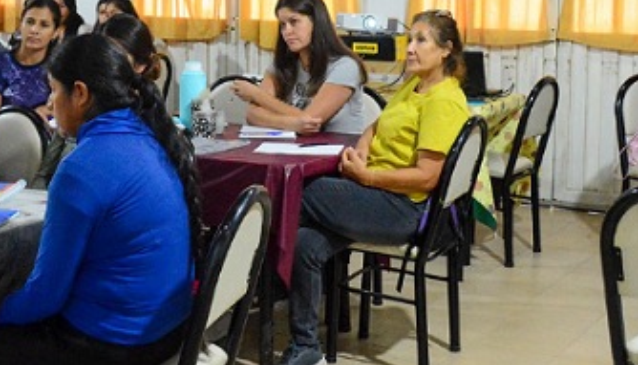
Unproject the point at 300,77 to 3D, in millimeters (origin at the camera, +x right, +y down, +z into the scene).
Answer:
(-68, -392, 4283)

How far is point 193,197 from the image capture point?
7.61 feet

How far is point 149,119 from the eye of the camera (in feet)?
7.44

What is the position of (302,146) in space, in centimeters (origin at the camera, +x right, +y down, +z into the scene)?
(-5, -12, 380)

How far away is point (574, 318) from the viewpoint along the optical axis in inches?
171

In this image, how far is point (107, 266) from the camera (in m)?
2.13

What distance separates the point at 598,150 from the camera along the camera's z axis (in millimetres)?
6607

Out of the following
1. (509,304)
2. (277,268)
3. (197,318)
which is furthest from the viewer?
(509,304)

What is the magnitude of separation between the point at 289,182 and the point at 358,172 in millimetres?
262

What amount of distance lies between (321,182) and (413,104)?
378 mm

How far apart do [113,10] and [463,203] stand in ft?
11.1

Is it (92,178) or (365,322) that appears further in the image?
(365,322)

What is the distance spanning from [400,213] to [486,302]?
114 cm

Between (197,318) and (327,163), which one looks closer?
(197,318)

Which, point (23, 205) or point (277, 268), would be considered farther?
point (277, 268)

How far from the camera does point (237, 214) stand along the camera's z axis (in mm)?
2085

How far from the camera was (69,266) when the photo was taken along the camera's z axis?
6.92 feet

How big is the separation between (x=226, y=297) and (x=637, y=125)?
477cm

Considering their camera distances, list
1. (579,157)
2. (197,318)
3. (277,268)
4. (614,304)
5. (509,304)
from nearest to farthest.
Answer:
1. (197,318)
2. (614,304)
3. (277,268)
4. (509,304)
5. (579,157)

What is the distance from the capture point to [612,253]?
8.26ft

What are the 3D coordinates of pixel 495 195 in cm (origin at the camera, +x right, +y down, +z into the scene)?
(81, 6, 544)

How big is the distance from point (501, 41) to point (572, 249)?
1.60 m

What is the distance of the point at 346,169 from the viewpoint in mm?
3555
